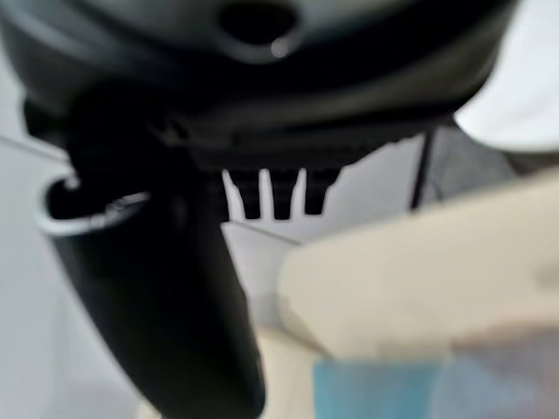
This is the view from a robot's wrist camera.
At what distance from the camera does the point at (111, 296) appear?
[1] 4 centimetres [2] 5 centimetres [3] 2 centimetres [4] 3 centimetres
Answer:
[2] 5 centimetres
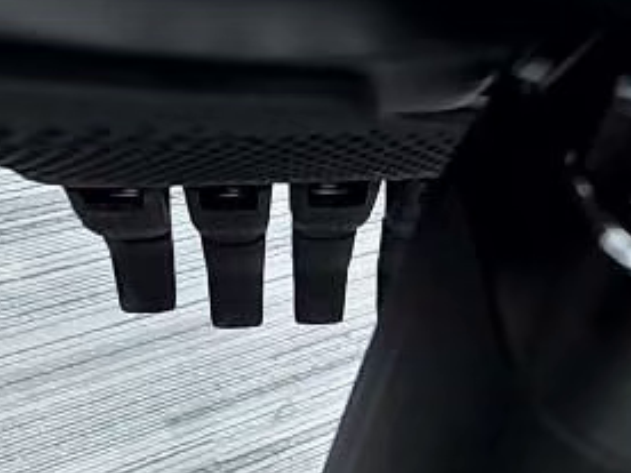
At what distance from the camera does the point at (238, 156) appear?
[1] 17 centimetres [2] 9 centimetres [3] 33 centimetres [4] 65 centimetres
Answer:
[2] 9 centimetres
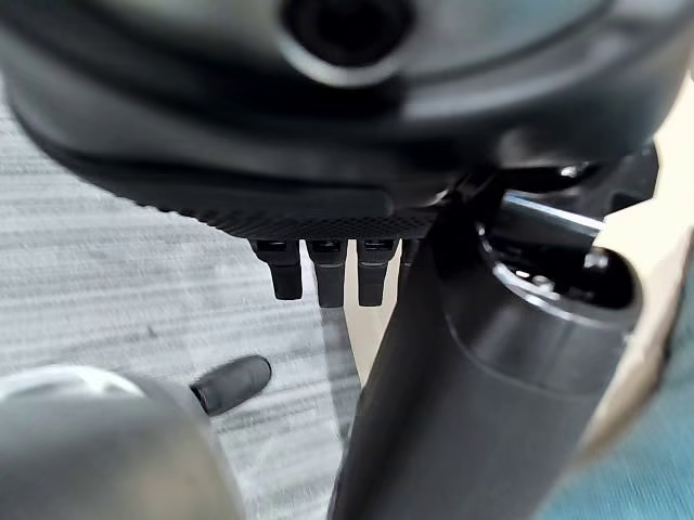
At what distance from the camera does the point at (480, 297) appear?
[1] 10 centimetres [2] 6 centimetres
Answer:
[2] 6 centimetres
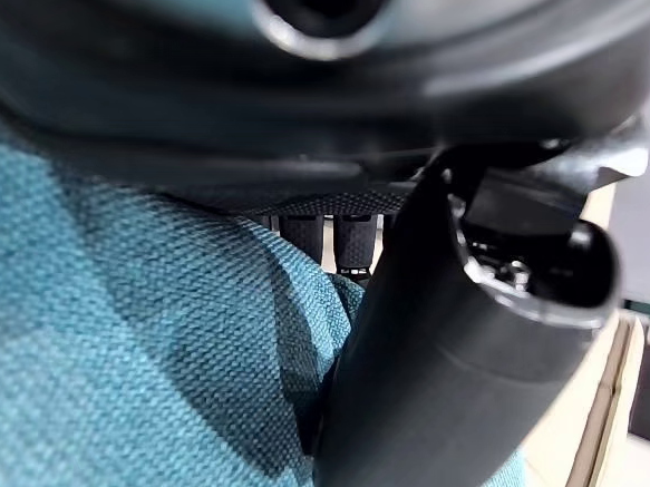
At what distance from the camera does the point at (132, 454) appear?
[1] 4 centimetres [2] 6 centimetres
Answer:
[2] 6 centimetres
